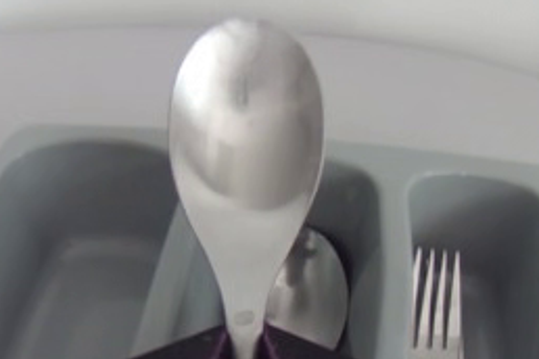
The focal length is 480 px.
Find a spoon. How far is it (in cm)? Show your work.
Position in the image: (249, 117)
Opposite edges: (180, 199), (312, 199)
Size in pixels = 312 − 180 = 132 px
True size ≈ 2.9 cm
Depth = focal length × true size ÷ size in pixels = 480 × 2.9 ÷ 132 = 10.5 cm
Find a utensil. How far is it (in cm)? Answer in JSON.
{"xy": [308, 295], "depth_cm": 16.8}
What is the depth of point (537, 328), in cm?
13.7
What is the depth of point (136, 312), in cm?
18.5
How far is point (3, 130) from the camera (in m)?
0.286
